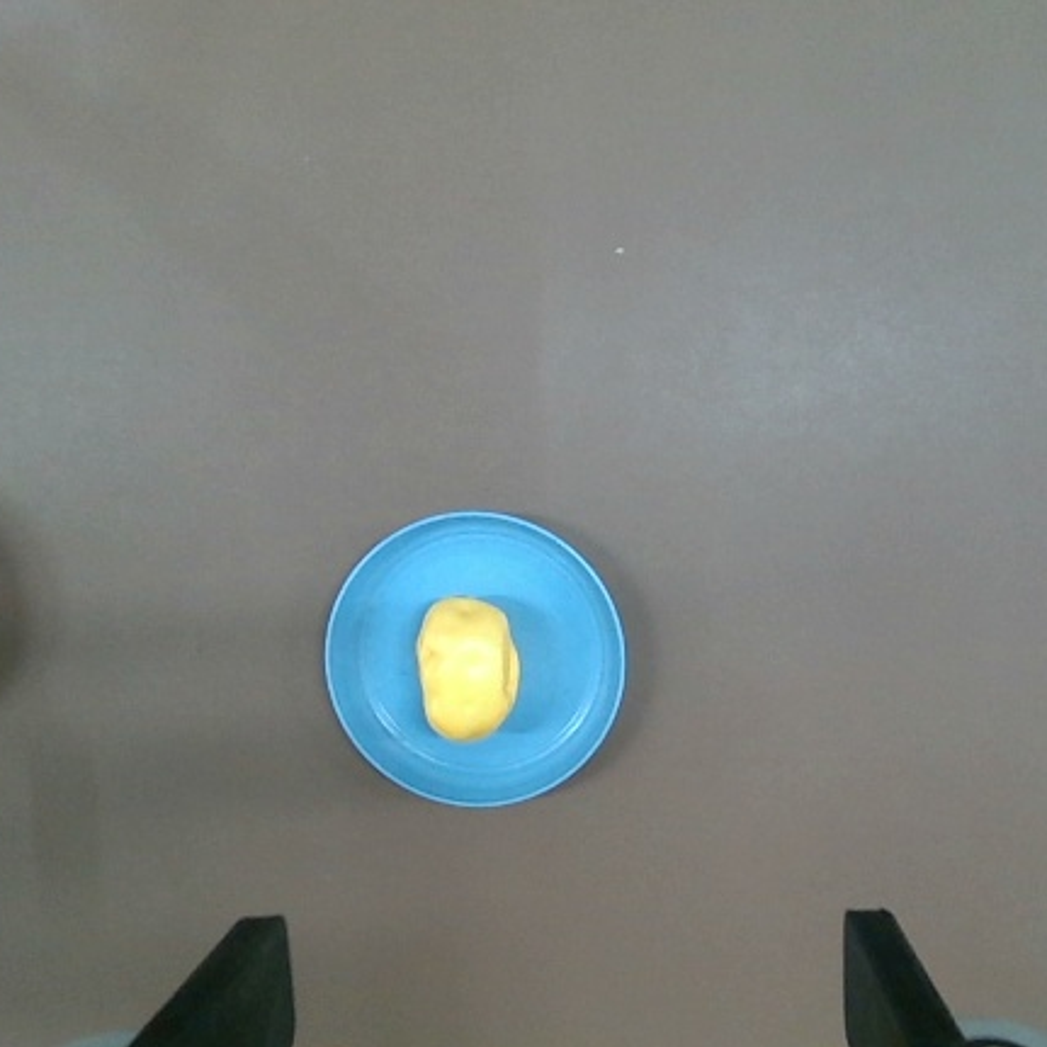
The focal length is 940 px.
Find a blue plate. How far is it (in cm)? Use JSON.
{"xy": [504, 559], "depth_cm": 62.7}
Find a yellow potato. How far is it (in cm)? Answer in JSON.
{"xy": [470, 666], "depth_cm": 58.4}
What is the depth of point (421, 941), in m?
0.674
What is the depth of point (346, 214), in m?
0.604
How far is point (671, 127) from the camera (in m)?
0.594
